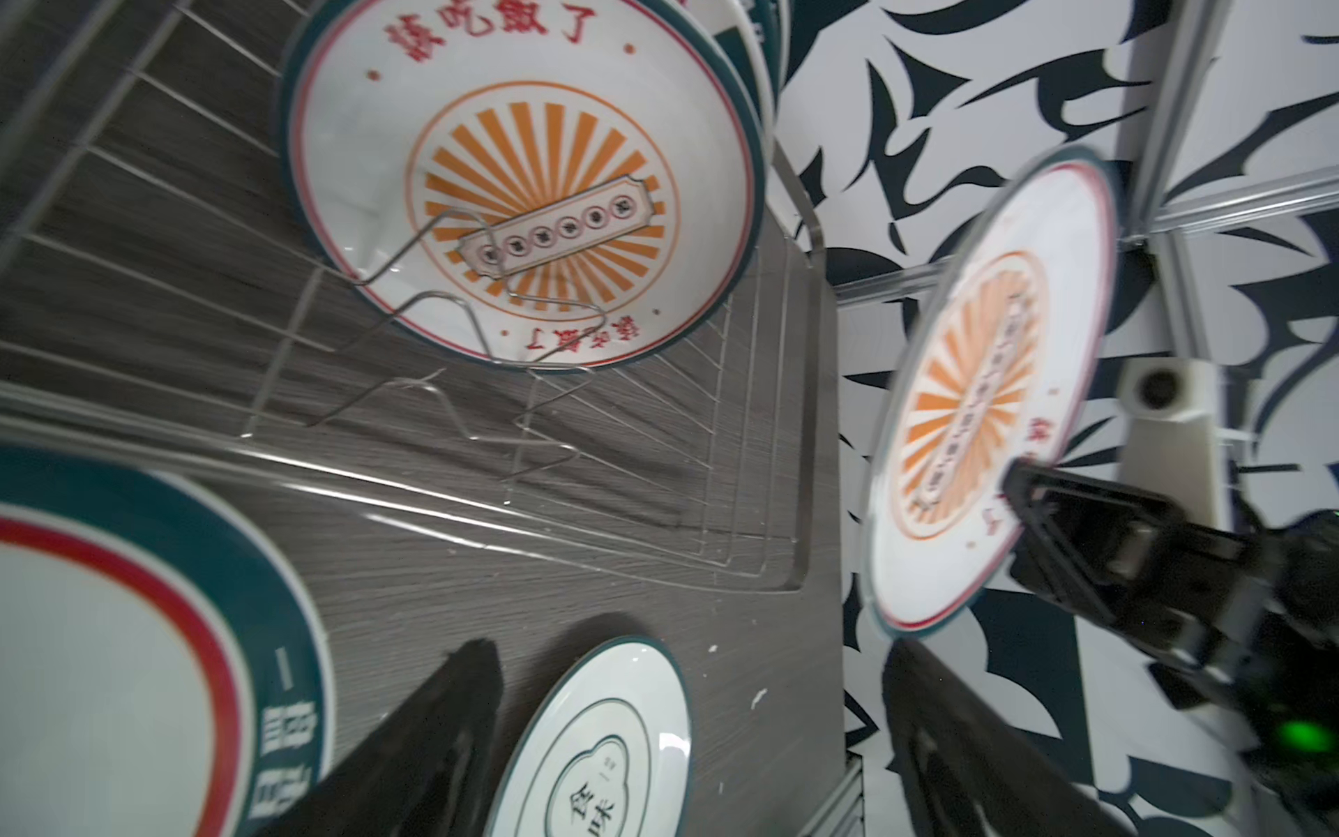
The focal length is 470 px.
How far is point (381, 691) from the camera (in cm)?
21.6
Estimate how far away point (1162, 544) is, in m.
0.23
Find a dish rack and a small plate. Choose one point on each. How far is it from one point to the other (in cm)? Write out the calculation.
Dish rack: at (197, 353), depth ≈ 17.6 cm
Small plate: at (569, 120), depth ≈ 17.3 cm
Difference in the image plane ≈ 16.3 cm
Depth difference = 17.6 − 17.3 = 0.3 cm
Straight-line distance = √(difference in the image plane² + depth difference²) = √(16.3² + 0.3²) = 16.3 cm
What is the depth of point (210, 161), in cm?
18.4
